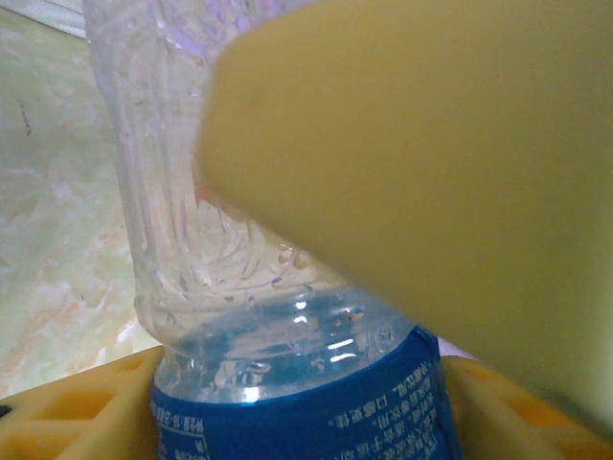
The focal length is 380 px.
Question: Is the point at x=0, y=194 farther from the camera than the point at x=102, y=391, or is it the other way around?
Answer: the point at x=0, y=194

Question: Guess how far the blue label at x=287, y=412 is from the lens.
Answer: ~62 mm

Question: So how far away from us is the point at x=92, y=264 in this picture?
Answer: ~244 mm

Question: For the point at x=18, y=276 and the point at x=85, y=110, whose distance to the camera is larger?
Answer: the point at x=85, y=110

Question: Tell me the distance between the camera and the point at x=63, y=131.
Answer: ~266 mm

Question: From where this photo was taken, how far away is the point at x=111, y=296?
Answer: ~246 mm

